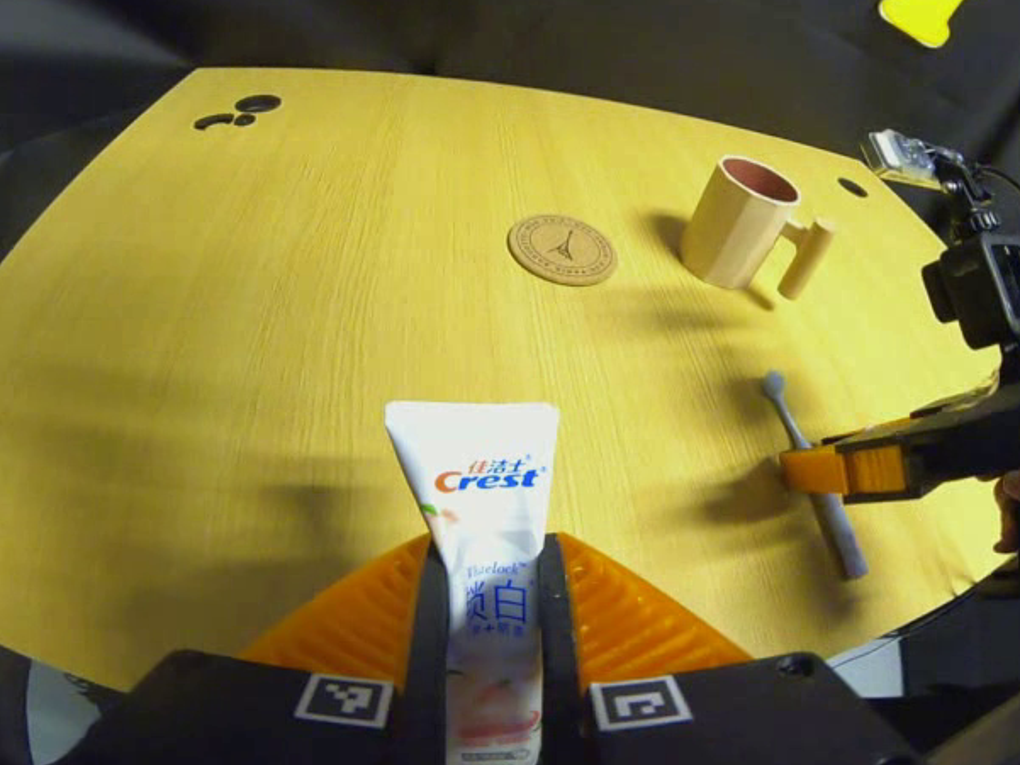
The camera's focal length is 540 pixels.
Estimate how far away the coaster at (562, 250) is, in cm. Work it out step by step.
True size ≈ 9.6 cm
Edges: (509, 239), (617, 261)
Size in the image = √((617 − 509)² + (261 − 239)²) = 110 px
Depth = focal length × true size / size in the image = 540 × 9.6 / 110 = 47.1 cm
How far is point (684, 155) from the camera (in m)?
0.657
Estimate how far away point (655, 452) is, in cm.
32.3
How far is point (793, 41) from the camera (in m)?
0.591
